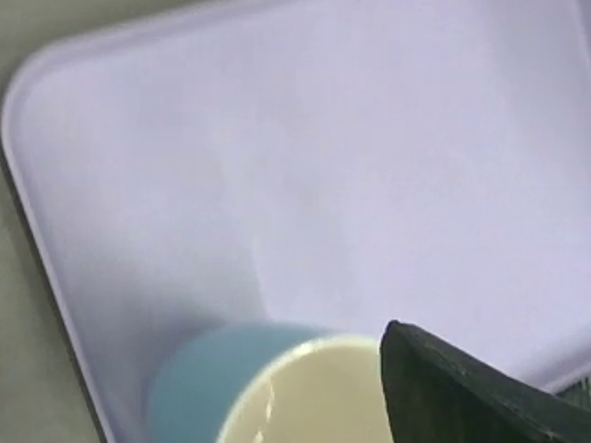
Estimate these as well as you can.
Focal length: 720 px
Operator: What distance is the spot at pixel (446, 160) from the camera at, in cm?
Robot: The depth is 35.8 centimeters.
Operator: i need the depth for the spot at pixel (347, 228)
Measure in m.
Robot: Around 0.333 meters.
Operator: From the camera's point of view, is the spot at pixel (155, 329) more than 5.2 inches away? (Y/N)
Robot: Y
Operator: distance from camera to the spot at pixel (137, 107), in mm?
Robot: Close to 288 millimeters.
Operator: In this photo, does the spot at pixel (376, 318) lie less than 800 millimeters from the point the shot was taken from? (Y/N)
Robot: Y
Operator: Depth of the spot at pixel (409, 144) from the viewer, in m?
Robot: Maybe 0.349 meters.
